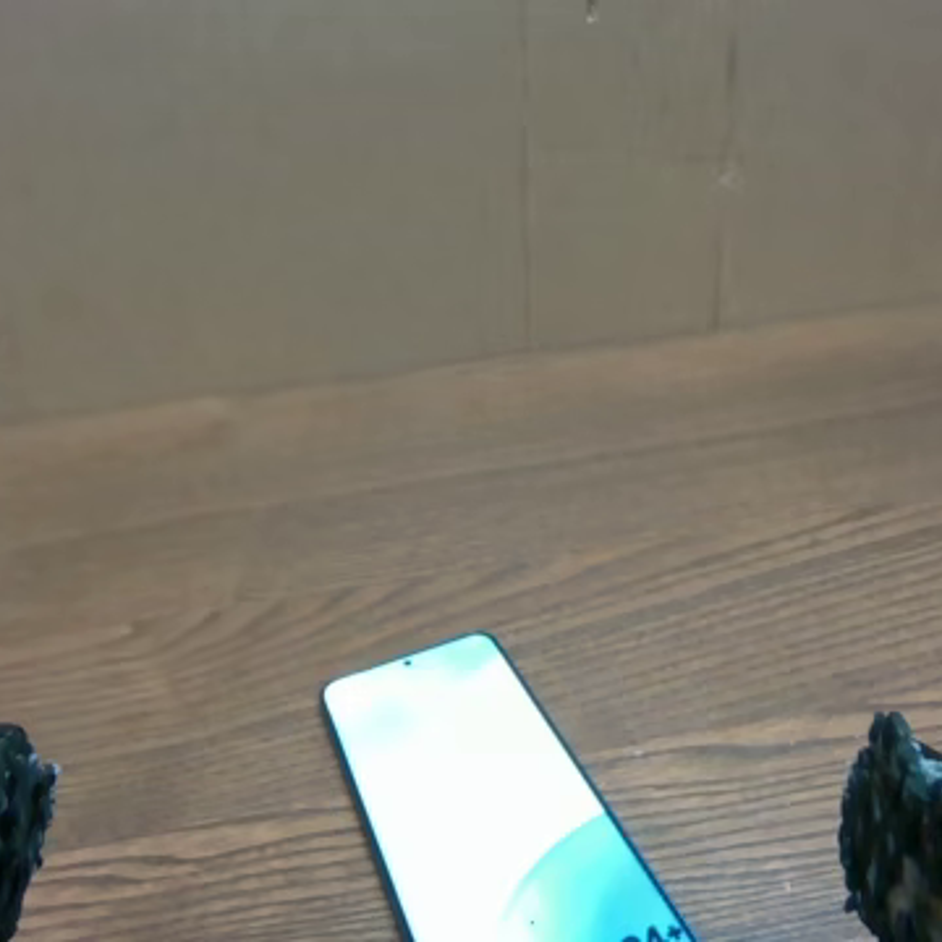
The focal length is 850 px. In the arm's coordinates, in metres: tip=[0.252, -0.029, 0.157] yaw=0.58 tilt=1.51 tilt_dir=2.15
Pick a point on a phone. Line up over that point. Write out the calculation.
Phone: pixel (482, 796)
Going straight down, the gripper lands: below the image
Error right in the image: about -0.001 m
Error up in the image: about 0.128 m
Image right, in the arm's axes = (cos(yaw), sin(yaw)) = (cos(0.58), sin(0.58)) = (0.836, 0.548)
Image up, in the arm's axes = (-sin(yaw), cos(yaw)) = (-0.548, 0.836)
Move = error right * image right + error up * image up = -0.001 * (0.836, 0.548) + 0.128 * (-0.548, 0.836) = (-0.071, 0.106) m
New position = tip + move = (0.252, -0.029) + (-0.071, 0.106) = (0.181, 0.077) m
Length of the move = sqrt((-0.071)^2 + 0.106^2) = 0.128 m
Lined up before moving (within 0.02 m)? 0.128 >= 0.02, so no
